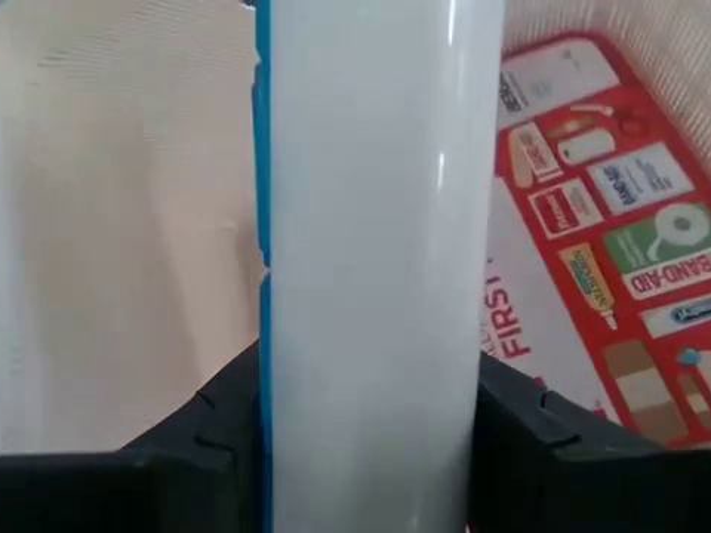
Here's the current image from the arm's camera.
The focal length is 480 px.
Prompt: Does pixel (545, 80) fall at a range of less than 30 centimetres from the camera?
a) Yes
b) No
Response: a

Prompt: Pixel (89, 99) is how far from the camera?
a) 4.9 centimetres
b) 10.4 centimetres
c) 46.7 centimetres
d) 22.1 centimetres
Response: d

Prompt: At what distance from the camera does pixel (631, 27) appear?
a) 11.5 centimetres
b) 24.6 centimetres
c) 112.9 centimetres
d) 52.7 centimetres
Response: b

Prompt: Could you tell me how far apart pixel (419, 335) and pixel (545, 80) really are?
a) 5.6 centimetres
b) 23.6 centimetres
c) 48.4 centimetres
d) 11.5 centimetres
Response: b

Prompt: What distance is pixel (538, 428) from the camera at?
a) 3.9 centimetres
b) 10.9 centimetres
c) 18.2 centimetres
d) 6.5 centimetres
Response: d

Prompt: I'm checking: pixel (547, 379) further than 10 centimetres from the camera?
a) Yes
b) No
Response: a

